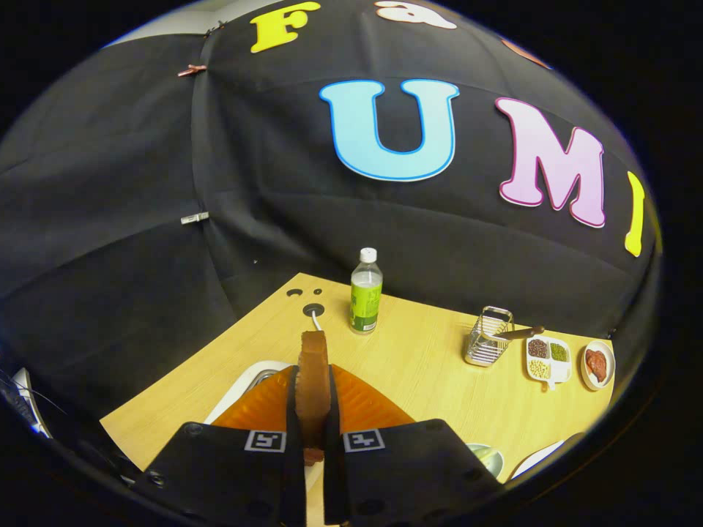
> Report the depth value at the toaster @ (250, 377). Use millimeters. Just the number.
213
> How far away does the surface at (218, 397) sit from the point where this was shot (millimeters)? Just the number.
306
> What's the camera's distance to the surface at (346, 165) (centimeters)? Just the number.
56.0
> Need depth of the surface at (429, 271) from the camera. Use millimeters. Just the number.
619
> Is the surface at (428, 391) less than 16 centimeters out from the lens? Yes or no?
no
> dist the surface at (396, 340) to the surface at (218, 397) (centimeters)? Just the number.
38.0
